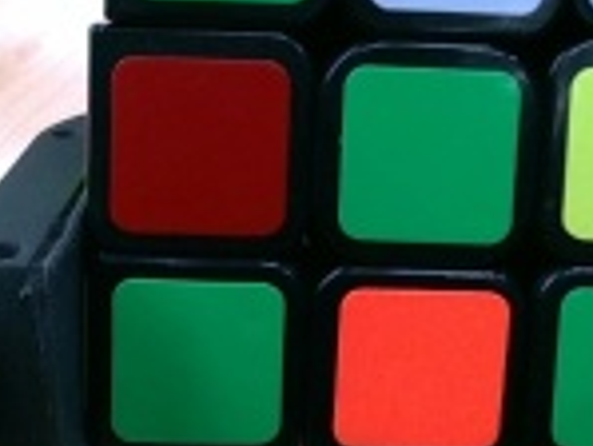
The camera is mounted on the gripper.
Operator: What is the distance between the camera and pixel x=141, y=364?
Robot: That's 8.5 cm.
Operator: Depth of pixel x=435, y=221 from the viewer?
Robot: Around 8.1 cm.
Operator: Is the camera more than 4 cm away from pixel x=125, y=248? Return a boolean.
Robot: True
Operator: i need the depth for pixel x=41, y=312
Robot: Somewhere near 7.4 cm.
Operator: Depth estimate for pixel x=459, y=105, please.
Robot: 7.9 cm.
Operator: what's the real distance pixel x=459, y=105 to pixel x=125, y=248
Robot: Close to 3.4 cm.
